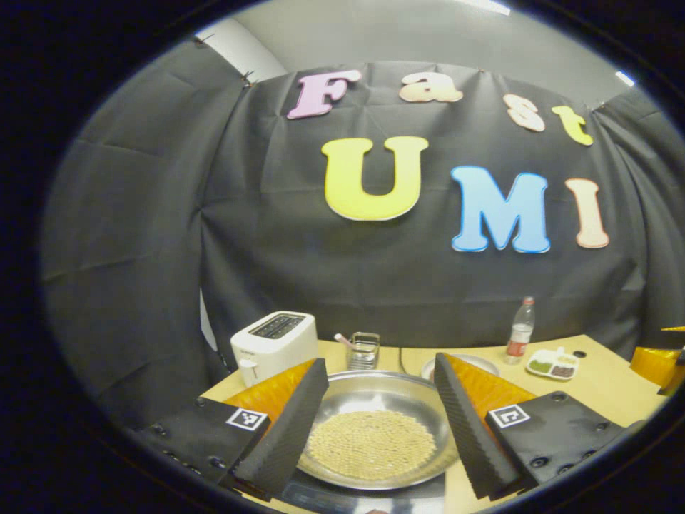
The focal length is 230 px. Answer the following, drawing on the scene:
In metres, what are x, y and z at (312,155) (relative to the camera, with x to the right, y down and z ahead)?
(-0.117, -0.410, 0.744)

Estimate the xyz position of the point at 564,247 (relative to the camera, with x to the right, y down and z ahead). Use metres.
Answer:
(0.787, -0.047, 0.524)

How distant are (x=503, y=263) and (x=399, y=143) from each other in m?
0.580

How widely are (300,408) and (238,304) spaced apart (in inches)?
33.13

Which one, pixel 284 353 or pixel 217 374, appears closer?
pixel 284 353

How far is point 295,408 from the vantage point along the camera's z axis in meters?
0.081

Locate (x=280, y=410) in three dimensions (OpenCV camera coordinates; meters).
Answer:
(-0.031, 0.077, 0.078)

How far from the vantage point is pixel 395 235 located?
67.1 centimetres

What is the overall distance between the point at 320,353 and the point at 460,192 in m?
0.731

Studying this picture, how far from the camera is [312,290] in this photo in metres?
0.746

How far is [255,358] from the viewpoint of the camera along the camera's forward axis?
0.390 meters

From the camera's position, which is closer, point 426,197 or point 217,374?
point 426,197

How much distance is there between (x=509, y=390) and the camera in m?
0.067

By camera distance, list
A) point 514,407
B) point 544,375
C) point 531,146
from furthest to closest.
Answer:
1. point 531,146
2. point 544,375
3. point 514,407

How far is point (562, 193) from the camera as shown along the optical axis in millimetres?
514

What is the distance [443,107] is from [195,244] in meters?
1.167

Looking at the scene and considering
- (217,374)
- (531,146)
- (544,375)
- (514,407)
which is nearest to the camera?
(514,407)

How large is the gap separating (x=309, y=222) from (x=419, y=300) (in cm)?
45.1

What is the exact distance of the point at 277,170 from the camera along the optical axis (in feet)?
2.520

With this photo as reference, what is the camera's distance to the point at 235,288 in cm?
81.2

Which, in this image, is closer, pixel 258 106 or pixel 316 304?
pixel 316 304

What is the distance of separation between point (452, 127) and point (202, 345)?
138.7 centimetres

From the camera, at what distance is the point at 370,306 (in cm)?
71.1
